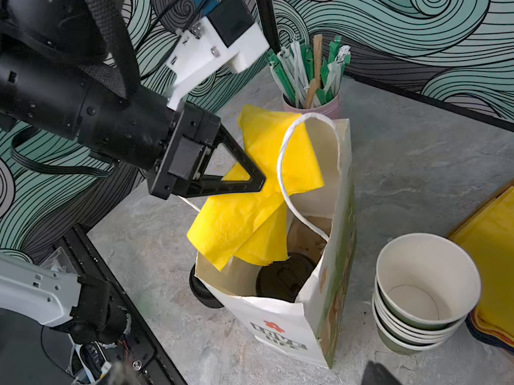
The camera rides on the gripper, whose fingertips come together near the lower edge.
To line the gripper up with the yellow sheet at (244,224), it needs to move 3 mm right.
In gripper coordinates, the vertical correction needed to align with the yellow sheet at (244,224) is 58 mm down.
